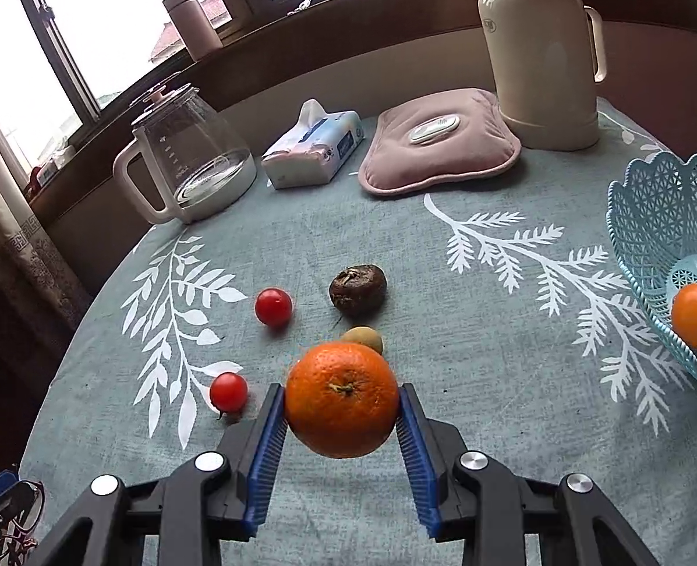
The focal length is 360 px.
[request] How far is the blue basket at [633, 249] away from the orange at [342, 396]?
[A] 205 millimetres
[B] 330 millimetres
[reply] [A]
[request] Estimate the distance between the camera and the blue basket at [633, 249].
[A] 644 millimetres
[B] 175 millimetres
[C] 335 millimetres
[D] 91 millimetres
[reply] [B]
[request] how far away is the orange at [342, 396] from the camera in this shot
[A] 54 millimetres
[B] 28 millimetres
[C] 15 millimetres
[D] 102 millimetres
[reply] [D]
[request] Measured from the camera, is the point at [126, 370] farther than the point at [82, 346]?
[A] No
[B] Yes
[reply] [A]
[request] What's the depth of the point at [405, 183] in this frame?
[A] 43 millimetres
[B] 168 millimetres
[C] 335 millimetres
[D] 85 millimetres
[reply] [C]
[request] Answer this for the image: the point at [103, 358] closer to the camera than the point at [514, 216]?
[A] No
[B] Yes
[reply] [A]
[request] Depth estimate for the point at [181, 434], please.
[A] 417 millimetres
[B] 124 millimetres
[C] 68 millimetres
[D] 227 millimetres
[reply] [D]
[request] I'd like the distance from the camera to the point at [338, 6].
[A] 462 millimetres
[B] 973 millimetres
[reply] [A]
